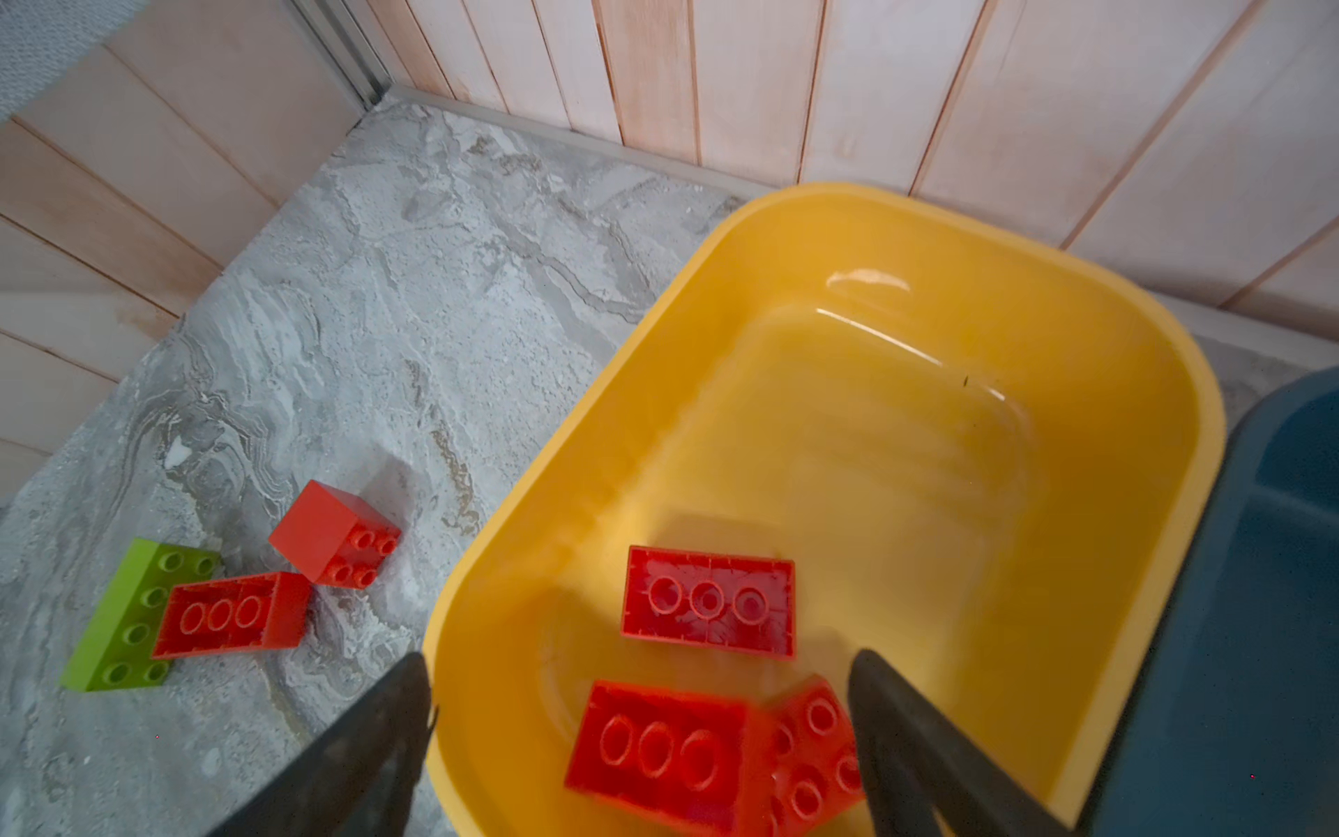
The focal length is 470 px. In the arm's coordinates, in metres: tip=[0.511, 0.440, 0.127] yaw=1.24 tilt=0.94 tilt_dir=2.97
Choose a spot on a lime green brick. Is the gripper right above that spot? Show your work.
Lime green brick: at (109, 664)
Spot straight below the gripper: (700, 671)
Offset right in the image ≈ -0.273 m
Offset up in the image ≈ -0.001 m
Image right, in the arm's axes = (cos(yaw), sin(yaw)) = (cos(1.24), sin(1.24)) = (0.325, 0.946)
Image up, in the arm's axes = (-sin(yaw), cos(yaw)) = (-0.946, 0.325)
Move = offset right × image right + offset up × image up = -0.273 × (0.325, 0.946) + (-0.001) × (-0.946, 0.325) = (-0.088, -0.259) m
Target = tip + move = (0.511, 0.440) + (-0.088, -0.259) = (0.423, 0.181) m
Length of the move = √((-0.088)² + (-0.259)²) = 0.274 m
Lined up (within 0.02 m)? 0.274 ≥ 0.02, so no
